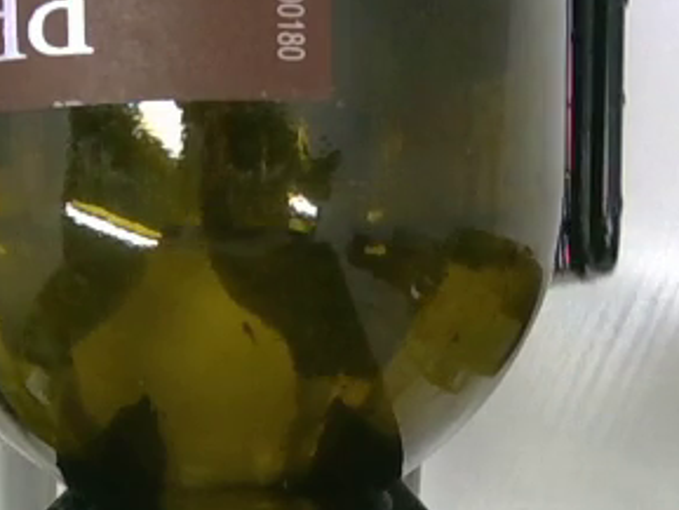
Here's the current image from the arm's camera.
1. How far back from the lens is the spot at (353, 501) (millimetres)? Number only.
97
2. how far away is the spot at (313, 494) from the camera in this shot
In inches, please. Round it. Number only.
4
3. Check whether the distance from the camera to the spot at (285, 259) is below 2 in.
No
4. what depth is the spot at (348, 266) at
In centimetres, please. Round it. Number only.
8
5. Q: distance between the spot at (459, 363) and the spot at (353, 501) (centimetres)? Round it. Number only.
2
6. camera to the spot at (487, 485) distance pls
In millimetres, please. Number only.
264
